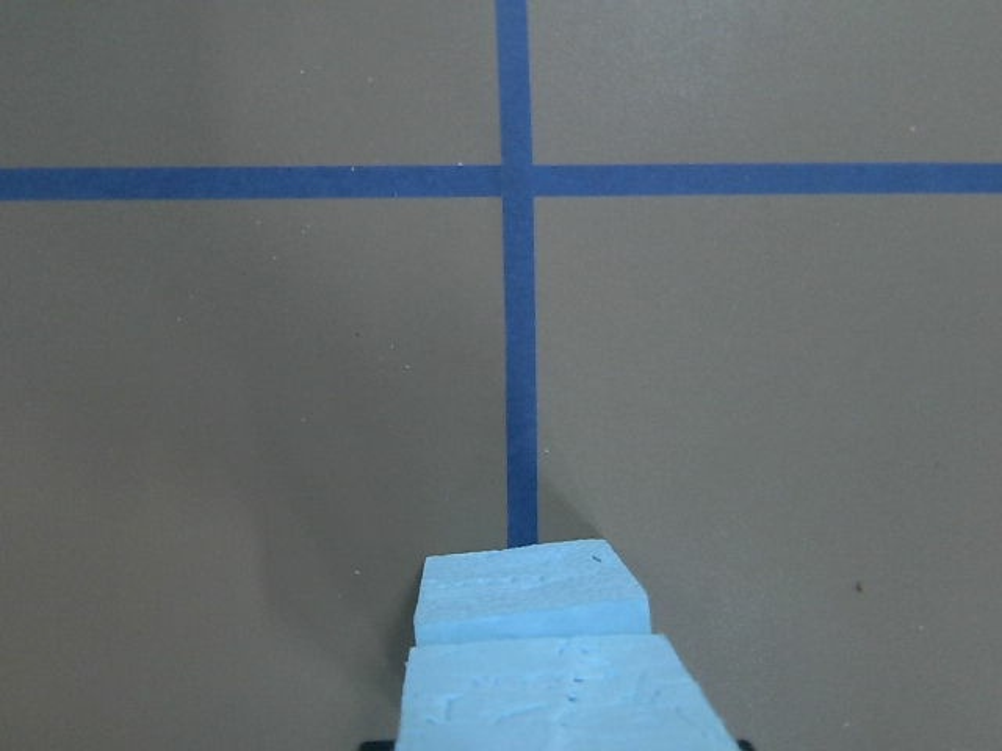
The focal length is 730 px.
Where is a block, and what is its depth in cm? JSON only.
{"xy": [555, 587], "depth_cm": 19.4}
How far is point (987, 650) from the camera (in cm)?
24.7
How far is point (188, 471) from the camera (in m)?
0.23
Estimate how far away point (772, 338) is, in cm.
23.9
